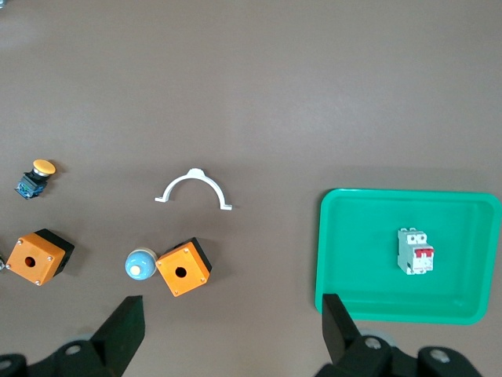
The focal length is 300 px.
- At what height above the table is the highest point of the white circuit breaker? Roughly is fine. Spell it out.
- seven centimetres
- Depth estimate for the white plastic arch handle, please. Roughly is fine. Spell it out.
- fifty-nine centimetres
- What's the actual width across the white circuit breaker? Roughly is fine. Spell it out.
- seven centimetres
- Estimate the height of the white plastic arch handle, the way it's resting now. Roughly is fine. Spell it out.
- two centimetres
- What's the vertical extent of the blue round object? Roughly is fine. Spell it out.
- four centimetres
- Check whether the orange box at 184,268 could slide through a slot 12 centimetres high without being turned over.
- yes
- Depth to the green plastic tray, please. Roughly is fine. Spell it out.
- sixty-one centimetres
